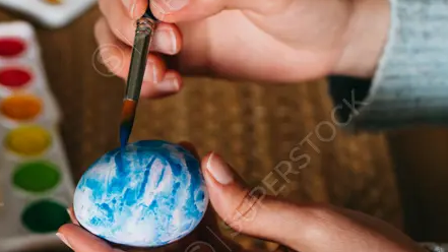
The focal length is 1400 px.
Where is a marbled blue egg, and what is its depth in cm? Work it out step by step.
Location: (142, 194)
Edges: (72, 206), (203, 184)
Span in the image = √((203 − 72)² + (206 − 184)²) = 133 px
Physical span ≈ 5.8 cm
Depth = focal length × physical span ÷ span in the image = 1400 × 5.8 ÷ 133 = 61.1 cm
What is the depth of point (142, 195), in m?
0.607
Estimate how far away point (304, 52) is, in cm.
74.6
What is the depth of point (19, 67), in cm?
83.4
